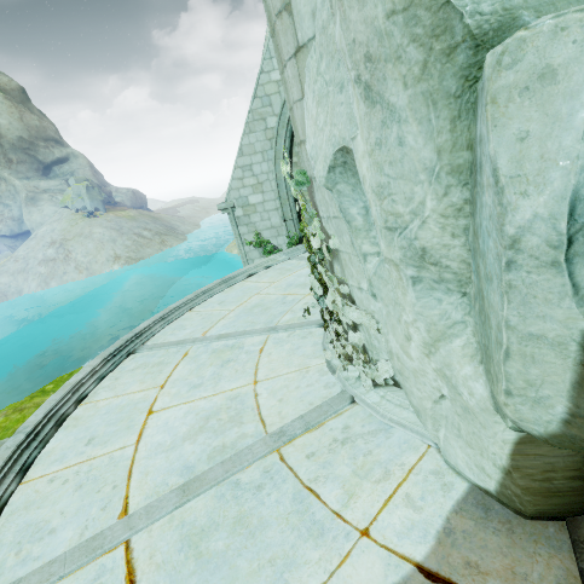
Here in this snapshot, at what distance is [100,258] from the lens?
4826 centimetres

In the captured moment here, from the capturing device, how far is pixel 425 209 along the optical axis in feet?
6.70

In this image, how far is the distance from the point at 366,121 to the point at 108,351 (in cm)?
669

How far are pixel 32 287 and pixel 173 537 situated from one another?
2028 inches

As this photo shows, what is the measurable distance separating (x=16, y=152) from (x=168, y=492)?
6930 cm

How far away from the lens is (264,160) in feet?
39.1

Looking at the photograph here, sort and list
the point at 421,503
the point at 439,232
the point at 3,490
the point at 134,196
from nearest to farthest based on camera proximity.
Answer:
the point at 439,232 → the point at 421,503 → the point at 3,490 → the point at 134,196

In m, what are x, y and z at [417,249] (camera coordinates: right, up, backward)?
(0.75, 0.25, -2.22)

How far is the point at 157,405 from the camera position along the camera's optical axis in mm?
5460

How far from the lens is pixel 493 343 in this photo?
1.81 metres

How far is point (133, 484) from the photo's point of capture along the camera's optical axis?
4153 millimetres

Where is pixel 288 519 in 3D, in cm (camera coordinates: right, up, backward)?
(-1, -182, -324)

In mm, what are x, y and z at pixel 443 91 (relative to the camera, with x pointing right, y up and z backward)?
(680, 902, -1637)

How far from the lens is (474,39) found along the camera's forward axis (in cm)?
144

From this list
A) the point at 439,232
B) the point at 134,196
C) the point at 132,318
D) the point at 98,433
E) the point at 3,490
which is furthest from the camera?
the point at 134,196

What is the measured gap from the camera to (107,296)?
4448 cm

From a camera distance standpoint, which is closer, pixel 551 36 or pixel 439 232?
pixel 551 36

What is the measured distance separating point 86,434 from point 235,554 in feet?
10.1

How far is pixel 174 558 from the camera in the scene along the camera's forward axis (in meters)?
3.23

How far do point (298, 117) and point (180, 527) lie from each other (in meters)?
4.00

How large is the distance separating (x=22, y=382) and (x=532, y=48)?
40353 millimetres

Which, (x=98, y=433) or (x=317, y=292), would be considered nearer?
(x=317, y=292)

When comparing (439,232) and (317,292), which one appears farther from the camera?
(317,292)
